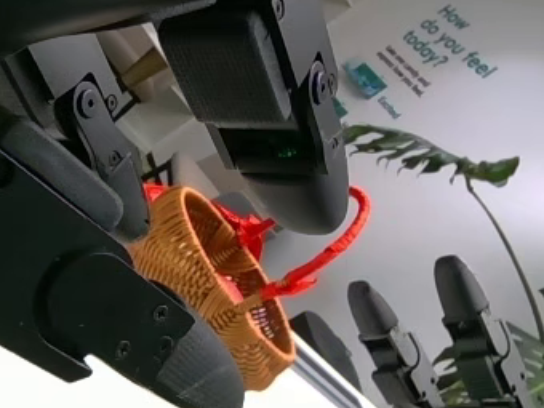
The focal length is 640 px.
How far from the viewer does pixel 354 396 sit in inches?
45.31

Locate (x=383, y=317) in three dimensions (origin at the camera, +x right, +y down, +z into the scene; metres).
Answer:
(0.066, 0.067, 0.386)

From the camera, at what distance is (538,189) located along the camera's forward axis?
2.980 metres

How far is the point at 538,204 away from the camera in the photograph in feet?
9.671

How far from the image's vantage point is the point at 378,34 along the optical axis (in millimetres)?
3944

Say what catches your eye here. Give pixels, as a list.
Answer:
- basket (213, 274)

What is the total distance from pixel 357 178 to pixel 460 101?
0.687 m

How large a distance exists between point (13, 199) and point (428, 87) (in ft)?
11.984

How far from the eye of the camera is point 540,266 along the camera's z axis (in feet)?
9.249

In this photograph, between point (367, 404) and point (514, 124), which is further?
point (514, 124)

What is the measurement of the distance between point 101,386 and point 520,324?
263.5 cm

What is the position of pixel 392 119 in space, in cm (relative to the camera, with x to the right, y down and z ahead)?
(67.9, -48.1, 357.4)

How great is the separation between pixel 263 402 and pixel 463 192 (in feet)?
8.698

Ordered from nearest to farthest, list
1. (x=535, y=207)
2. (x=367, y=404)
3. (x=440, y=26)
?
1. (x=367, y=404)
2. (x=535, y=207)
3. (x=440, y=26)

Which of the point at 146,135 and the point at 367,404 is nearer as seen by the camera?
the point at 367,404

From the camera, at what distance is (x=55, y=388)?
14.34 inches

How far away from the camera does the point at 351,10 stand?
4.175m

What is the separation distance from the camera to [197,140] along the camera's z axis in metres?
4.083
